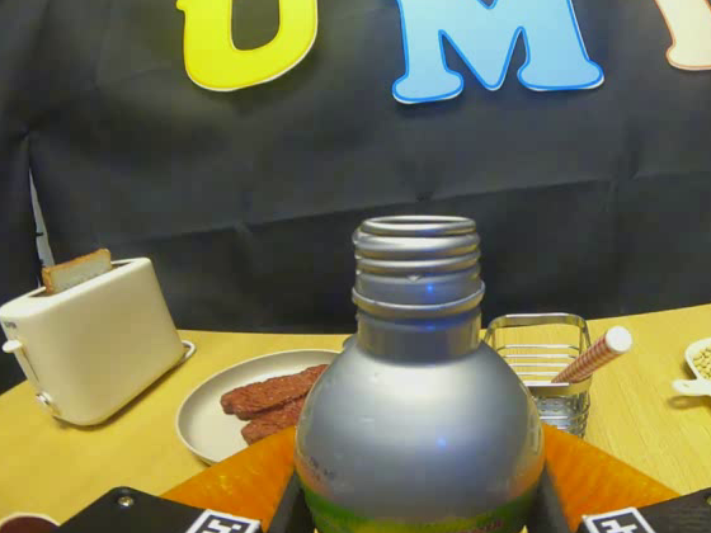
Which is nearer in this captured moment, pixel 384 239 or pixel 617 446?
pixel 384 239

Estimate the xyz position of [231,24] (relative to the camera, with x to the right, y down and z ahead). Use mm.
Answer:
(-243, -485, 602)

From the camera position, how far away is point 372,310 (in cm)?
9.0

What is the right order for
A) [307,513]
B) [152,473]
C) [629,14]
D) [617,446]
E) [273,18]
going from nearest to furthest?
1. [307,513]
2. [617,446]
3. [152,473]
4. [629,14]
5. [273,18]

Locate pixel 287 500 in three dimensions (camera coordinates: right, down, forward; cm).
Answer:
(-2.1, 7.0, 9.3)

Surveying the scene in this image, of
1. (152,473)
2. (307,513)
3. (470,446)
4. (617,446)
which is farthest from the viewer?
(152,473)

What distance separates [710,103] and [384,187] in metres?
0.55

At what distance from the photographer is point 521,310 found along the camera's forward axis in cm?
57.5

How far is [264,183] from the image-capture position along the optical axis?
64.1 cm

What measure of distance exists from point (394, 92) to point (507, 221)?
27.3 centimetres

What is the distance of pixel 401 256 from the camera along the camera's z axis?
8.4 cm

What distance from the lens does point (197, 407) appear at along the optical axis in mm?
361

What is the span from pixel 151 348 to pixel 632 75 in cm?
79.9

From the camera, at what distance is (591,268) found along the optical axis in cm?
53.2

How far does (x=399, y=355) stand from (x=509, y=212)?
515 mm

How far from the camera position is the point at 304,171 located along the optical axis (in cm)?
62.0

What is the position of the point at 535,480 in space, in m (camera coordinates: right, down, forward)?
(0.044, 0.065, 0.088)

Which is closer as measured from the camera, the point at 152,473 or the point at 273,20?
the point at 152,473

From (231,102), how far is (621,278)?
698mm

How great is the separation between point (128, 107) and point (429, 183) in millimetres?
627

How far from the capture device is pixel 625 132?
475 mm

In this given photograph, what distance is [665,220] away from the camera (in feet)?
1.58

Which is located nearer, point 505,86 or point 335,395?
point 335,395
